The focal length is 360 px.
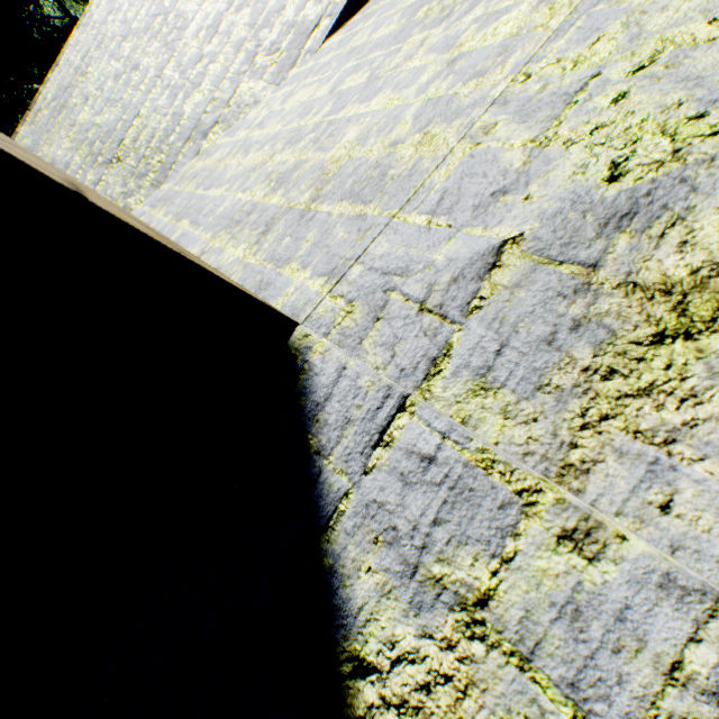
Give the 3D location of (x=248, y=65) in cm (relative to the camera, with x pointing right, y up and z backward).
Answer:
(-139, 370, -452)

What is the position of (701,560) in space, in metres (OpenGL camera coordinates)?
(0.59, -0.35, -0.62)

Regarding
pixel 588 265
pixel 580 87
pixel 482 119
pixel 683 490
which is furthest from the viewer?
pixel 482 119

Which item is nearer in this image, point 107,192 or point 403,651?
point 403,651

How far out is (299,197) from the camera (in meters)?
1.93

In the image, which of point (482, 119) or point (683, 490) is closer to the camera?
point (683, 490)

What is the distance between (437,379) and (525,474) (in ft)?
1.01

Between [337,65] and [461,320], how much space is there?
10.9ft

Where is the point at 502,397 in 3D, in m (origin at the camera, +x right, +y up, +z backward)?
(0.34, -0.09, -0.87)

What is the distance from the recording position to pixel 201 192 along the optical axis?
10.7 ft

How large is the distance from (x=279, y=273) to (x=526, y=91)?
117 centimetres

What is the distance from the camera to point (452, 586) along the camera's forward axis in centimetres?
80

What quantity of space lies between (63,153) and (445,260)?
330 inches

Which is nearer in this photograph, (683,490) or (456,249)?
(683,490)

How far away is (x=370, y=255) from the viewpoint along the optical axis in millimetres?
1283

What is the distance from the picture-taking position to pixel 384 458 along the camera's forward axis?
0.97 m

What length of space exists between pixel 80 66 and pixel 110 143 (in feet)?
10.3

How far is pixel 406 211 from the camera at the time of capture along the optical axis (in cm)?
131

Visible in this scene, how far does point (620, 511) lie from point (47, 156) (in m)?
9.58

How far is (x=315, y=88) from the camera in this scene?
3137 mm

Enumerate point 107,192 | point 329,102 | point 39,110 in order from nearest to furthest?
point 329,102 → point 107,192 → point 39,110

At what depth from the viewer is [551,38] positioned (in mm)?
1438

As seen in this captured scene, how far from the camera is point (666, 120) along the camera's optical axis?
2.97 feet
